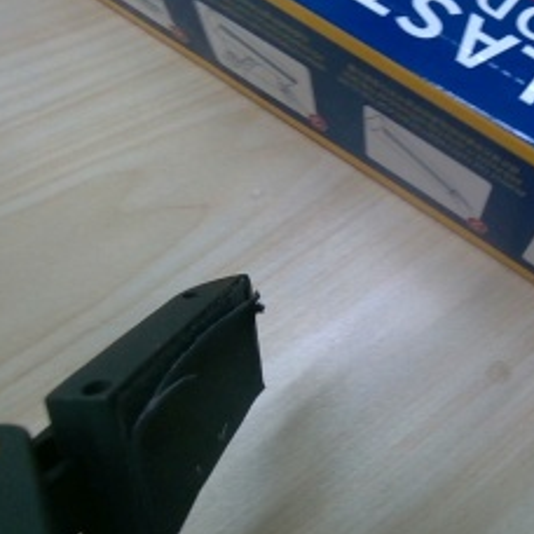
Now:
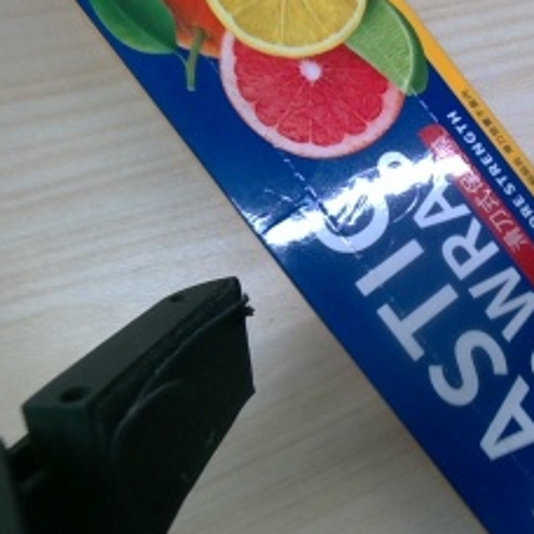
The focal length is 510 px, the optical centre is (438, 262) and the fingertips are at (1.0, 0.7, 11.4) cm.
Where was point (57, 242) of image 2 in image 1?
[77, 136]
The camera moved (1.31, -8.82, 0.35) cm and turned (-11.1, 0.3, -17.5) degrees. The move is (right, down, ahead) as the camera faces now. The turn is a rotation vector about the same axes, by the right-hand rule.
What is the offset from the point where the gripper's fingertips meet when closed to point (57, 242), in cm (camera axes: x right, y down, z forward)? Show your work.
Same point in image 1: (77, 136)
Lens distortion: small
With the camera's turn undone = (77, 136) rotated by (11.1, -0.3, 17.5) degrees = (115, -92)
Disparity in y = -92 - 242 = -334 px
Pixels from centre = -92 - 262 = -354 px
Depth = (focal length * move down - pixels from centre * move ahead) / disparity = (510 * (-8.82) - (-354) * 0.35) / (-334) = (-4498.2 - (-123.9)) / (-334) = -4374.3 / (-334) = 13.1 cm
Right of the camera = (x - centre x) * depth / focal length = (57 - 438) * 13.1 / 510 = -9.8 cm
Down from the camera = (y - centre y) * depth / focal length = (242 - 262) * 13.1 / 510 = -0.5 cm
From the fingertips = (right, down, depth) - fingertips = (-9.8, -0.5, 13.1) - (1.0, 0.7, 11.4) = (-10.8, -1.2, 1.7) cm
Between the fingers? no
